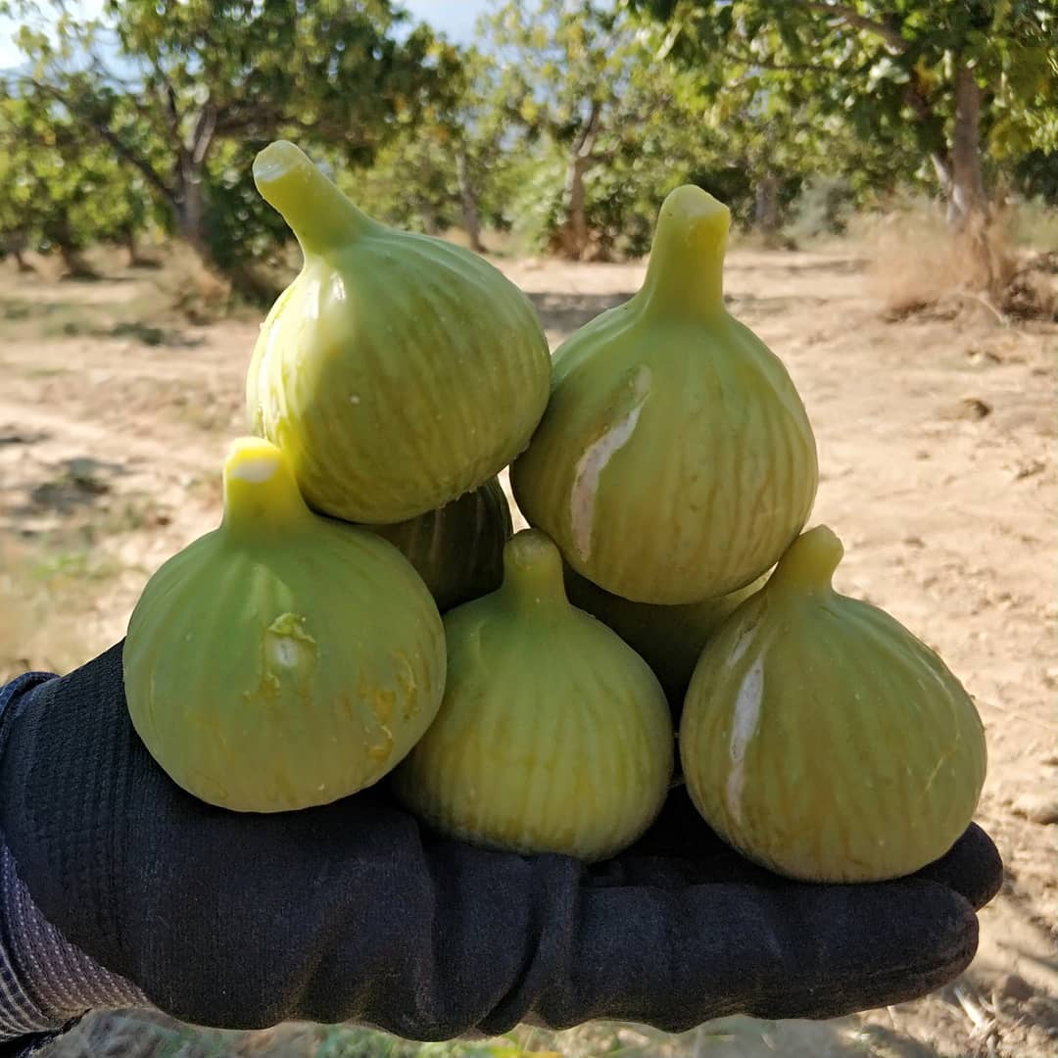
Input: Width across the pale green fruit @ [670, 434], please.
Output: ~5.2 centimetres.
Input: 30 centimetres of clearance, enough for the cluster of figs? Yes or no?
Output: Yes.
Input: Jaw opening for the white sap spot on fig @ [600, 464]?
Output: ~0.5 centimetres.
Input: Let's figure out how wide the fig stem @ [688, 255] is.
Output: ~1.4 centimetres.
